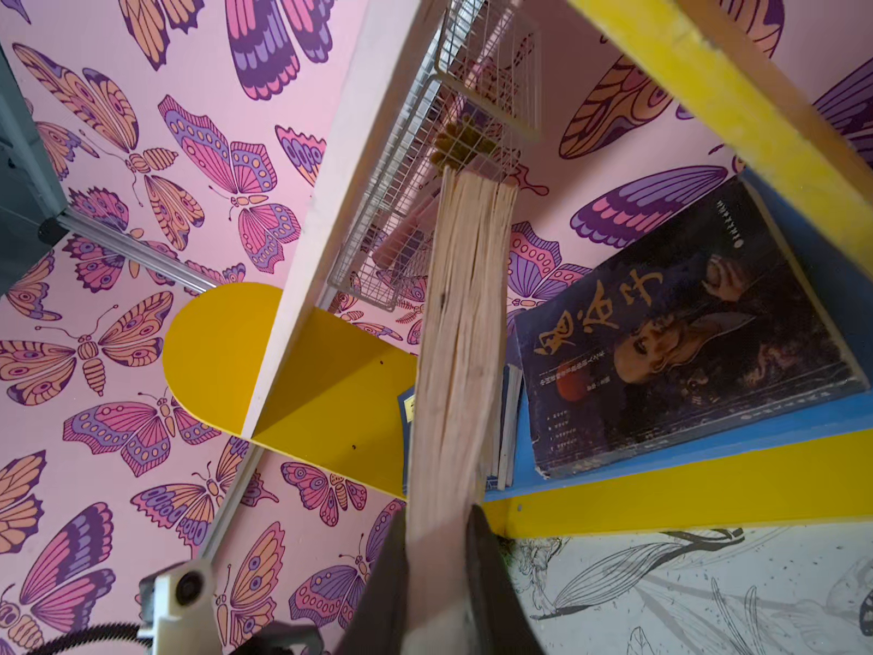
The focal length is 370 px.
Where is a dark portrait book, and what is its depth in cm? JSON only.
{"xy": [693, 342], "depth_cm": 23.5}
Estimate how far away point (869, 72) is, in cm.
31.3
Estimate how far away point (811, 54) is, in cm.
31.4
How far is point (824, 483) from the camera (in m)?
0.275
